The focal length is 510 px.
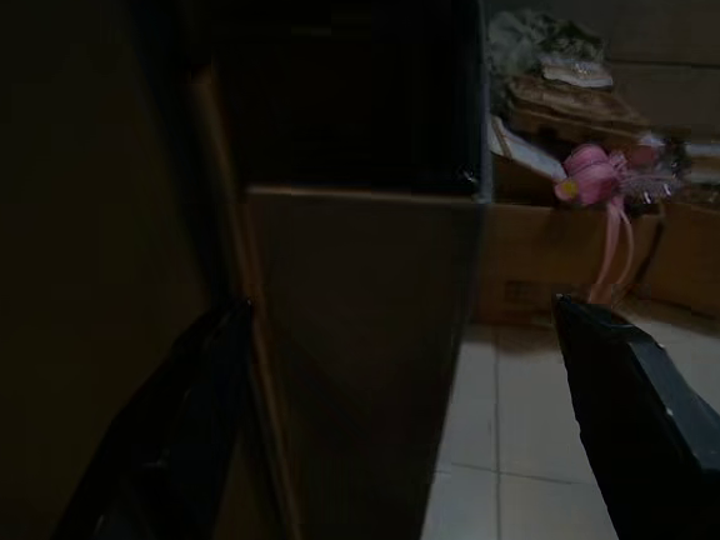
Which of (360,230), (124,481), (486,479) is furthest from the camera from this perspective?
(486,479)

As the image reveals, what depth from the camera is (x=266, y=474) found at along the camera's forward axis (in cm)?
16.1

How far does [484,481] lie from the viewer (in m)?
0.905

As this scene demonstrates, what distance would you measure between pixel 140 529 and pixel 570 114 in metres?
1.135

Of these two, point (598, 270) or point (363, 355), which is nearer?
point (363, 355)

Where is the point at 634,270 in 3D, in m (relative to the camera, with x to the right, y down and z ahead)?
(0.553, 0.001, 1.001)

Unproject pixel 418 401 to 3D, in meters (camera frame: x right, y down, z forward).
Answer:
(0.014, 0.032, 0.123)

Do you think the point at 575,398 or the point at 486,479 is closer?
the point at 575,398

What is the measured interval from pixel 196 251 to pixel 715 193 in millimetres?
1188

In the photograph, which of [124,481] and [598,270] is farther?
[598,270]

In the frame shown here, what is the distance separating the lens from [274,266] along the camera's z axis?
101 millimetres

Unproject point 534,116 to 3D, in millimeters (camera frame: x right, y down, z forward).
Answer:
(363, -319, 1038)

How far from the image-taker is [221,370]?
0.089 metres

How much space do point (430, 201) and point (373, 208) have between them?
1.0cm

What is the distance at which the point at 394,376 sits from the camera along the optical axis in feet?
0.388

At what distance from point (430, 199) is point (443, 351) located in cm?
3.8

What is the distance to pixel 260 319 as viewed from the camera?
11.1 cm

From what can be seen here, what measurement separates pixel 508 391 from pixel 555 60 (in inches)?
33.90

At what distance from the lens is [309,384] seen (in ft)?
0.407

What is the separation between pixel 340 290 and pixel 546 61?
139.1 cm

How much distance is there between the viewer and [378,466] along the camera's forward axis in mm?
143

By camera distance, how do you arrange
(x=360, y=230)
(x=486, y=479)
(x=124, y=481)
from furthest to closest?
(x=486, y=479)
(x=360, y=230)
(x=124, y=481)

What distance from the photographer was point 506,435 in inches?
38.14
